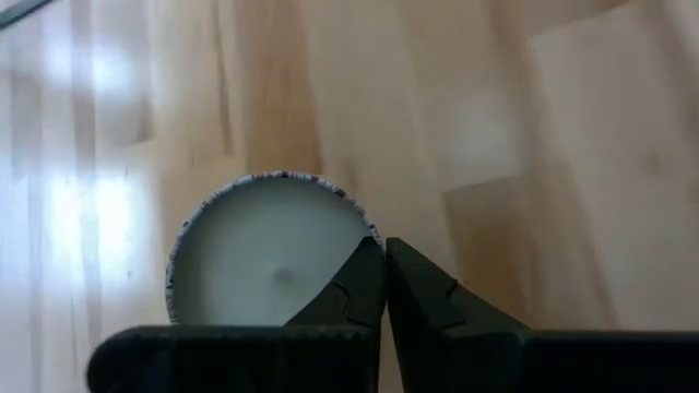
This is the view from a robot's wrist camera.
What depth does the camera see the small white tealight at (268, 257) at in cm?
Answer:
11.2 cm
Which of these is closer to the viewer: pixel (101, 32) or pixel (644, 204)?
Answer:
pixel (644, 204)
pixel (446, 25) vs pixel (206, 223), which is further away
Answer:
pixel (446, 25)
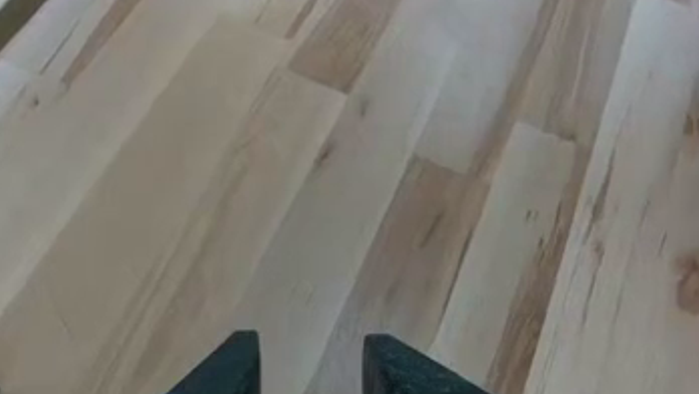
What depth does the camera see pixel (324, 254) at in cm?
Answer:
31.5 cm
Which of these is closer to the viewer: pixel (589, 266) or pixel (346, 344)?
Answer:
pixel (346, 344)
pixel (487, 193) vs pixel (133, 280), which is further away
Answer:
pixel (487, 193)
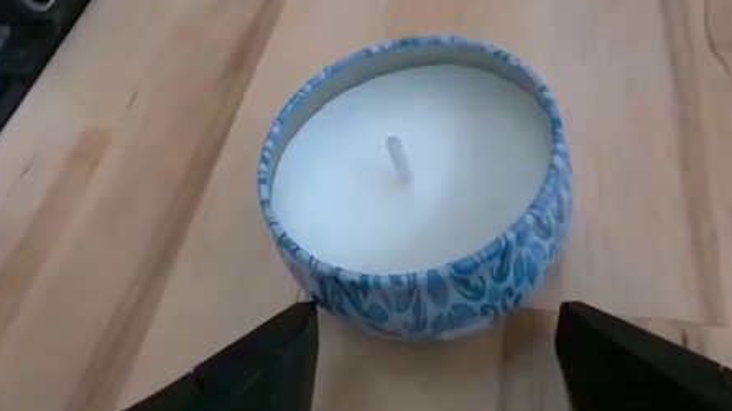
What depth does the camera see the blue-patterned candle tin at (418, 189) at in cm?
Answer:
10.5 cm
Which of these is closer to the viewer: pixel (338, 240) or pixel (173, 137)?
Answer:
pixel (338, 240)
